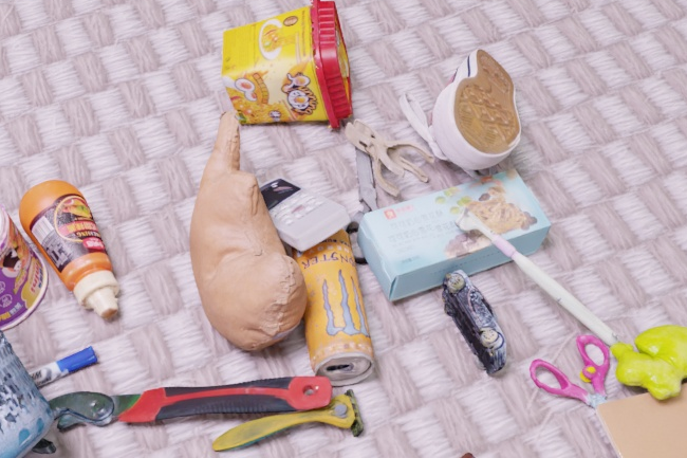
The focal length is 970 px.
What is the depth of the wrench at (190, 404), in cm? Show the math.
Edges: (51, 412), (333, 391)
Physical span across the line of sight ~ 24.7 cm
Span in pixels = sqrt((333 - 51)**2 + (412 - 391)**2) = 283 px
Depth = focal length * physical span / span in pixels = 970 * 24.7 / 283 = 84.7 cm
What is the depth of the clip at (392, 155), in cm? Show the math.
Edges: (343, 125), (432, 161)
Physical span across the line of sight ~ 9.9 cm
Span in pixels = sqrt((432 - 343)**2 + (161 - 125)**2) = 96 px
Depth = focal length * physical span / span in pixels = 970 * 9.9 / 96 = 100.0 cm
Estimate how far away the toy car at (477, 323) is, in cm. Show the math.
Edges: (445, 275), (505, 364)
Physical span across the line of sight ~ 9.9 cm
Span in pixels = sqrt((505 - 445)**2 + (364 - 275)**2) = 107 px
Depth = focal length * physical span / span in pixels = 970 * 9.9 / 107 = 89.7 cm
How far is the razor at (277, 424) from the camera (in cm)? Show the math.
Edges: (214, 450), (358, 406)
Physical span across the line of sight ~ 13.2 cm
Span in pixels = sqrt((358 - 214)**2 + (450 - 406)**2) = 151 px
Depth = focal length * physical span / span in pixels = 970 * 13.2 / 151 = 84.8 cm
